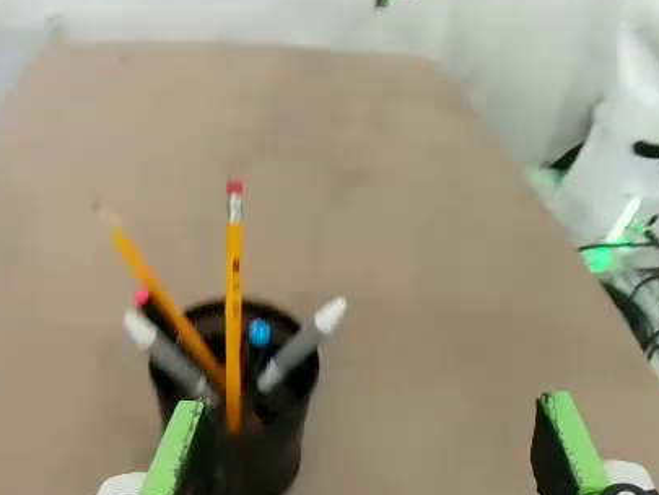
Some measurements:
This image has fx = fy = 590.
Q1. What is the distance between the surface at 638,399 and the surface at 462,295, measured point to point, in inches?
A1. 6.5 inches

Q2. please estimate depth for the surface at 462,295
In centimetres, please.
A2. 46.7 centimetres

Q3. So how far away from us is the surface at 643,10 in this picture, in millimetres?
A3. 624 millimetres

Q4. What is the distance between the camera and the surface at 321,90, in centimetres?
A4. 70.1 centimetres

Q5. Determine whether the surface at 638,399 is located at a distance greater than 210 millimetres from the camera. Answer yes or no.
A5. yes

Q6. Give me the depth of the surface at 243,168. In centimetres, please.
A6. 55.5 centimetres

